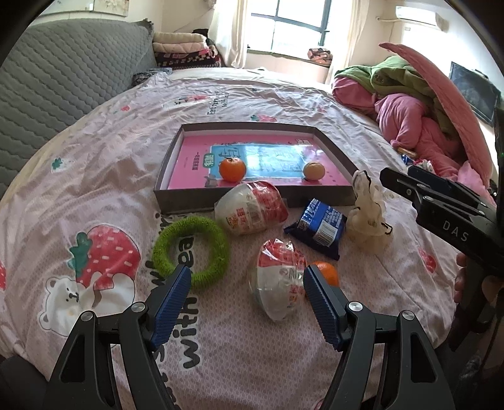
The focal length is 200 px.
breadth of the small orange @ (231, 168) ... 0.038 m
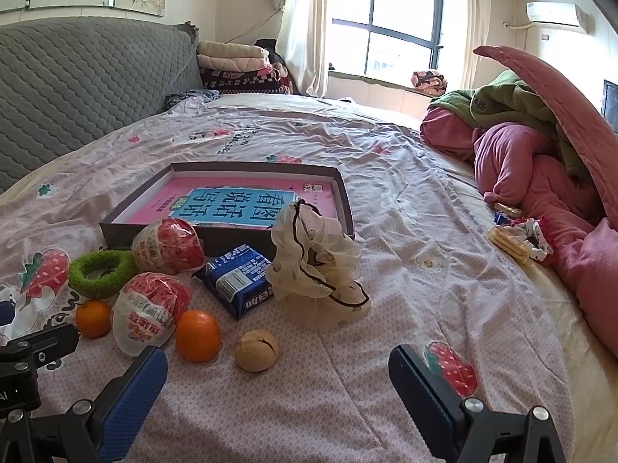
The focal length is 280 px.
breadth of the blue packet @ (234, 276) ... 0.057 m
